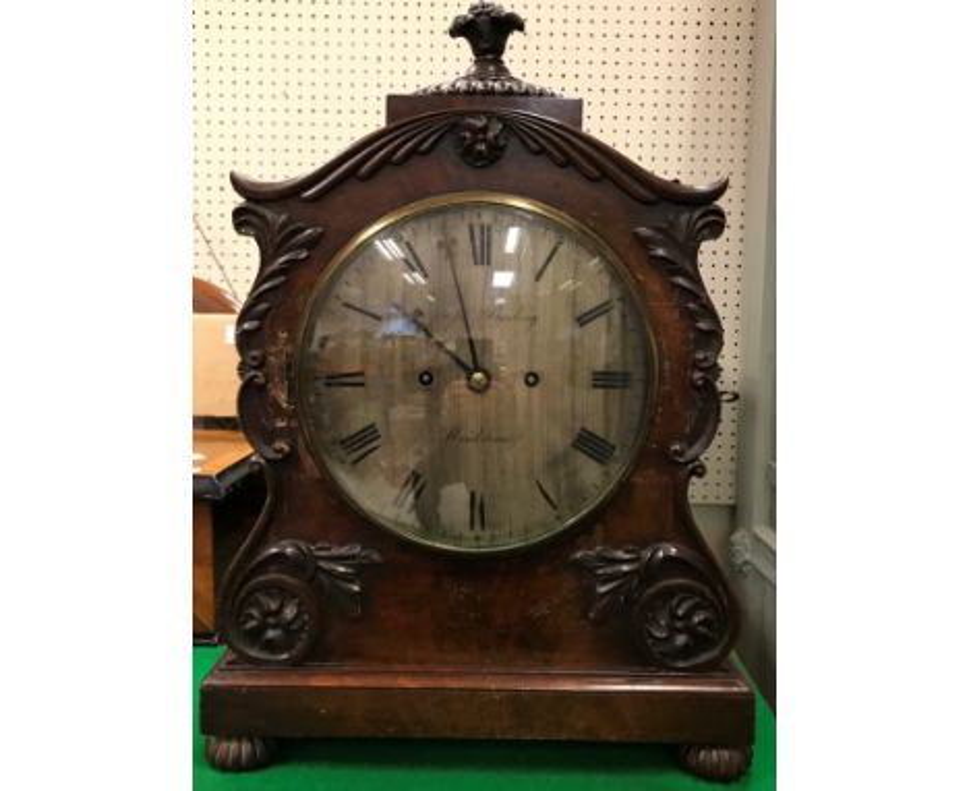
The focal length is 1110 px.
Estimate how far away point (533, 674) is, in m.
0.790
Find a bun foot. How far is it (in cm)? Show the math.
Location: (715, 760)
Edges: (678, 756), (748, 765)
Apparent size = √((748 − 678)² + (765 − 756)²) = 71 px
True size ≈ 5.0 cm
Depth = focal length × true size / apparent size = 1110 × 5.0 / 71 = 78.2 cm
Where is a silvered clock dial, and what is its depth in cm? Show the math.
Location: (477, 371)
Edges: (444, 197), (506, 545)
Apparent size = √((506 − 444)² + (545 − 197)²) = 353 px
True size ≈ 25.0 cm
Depth = focal length × true size / apparent size = 1110 × 25.0 / 353 = 78.6 cm
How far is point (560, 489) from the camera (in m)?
0.789
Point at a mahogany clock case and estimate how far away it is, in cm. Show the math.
Location: (487, 611)
Edges: (481, 96), (481, 736)
Apparent size = 736 − 96 = 640 px
True size ≈ 45.6 cm
Depth = focal length × true size / apparent size = 1110 × 45.6 / 640 = 79.1 cm
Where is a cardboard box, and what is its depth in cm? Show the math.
Location: (214, 365)
Edges: (214, 313), (214, 417)
Apparent size = 417 − 313 = 104 px
True size ≈ 9.8 cm
Depth = focal length × true size / apparent size = 1110 × 9.8 / 104 = 104.6 cm
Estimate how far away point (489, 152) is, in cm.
78.0
